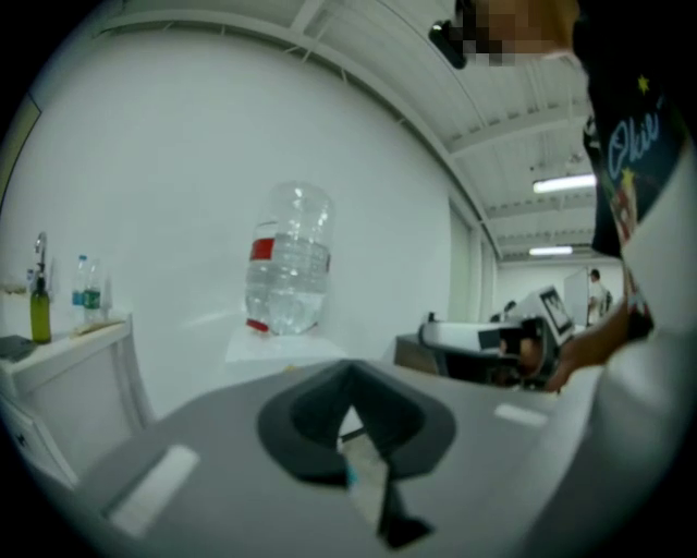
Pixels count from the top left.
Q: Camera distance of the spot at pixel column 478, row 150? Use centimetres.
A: 142.9cm
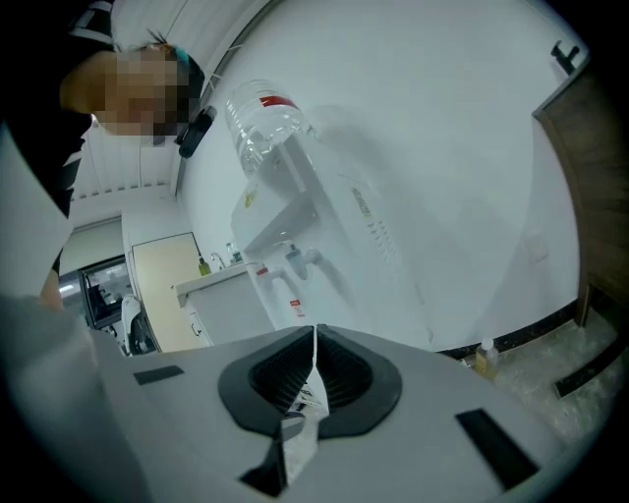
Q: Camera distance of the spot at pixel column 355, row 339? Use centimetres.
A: 8.1cm
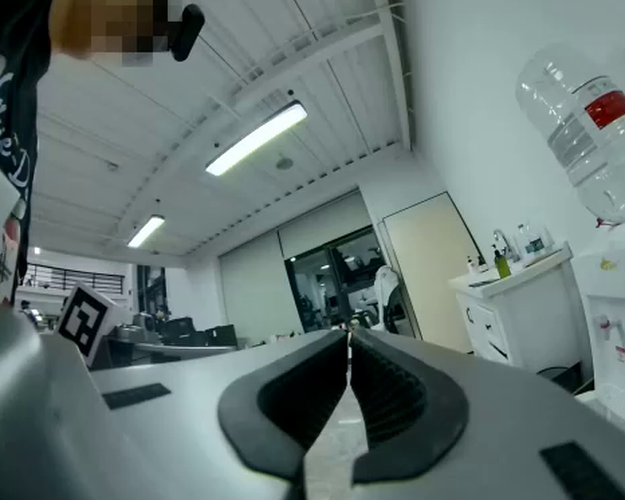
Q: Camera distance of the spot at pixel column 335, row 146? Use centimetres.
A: 261.2cm
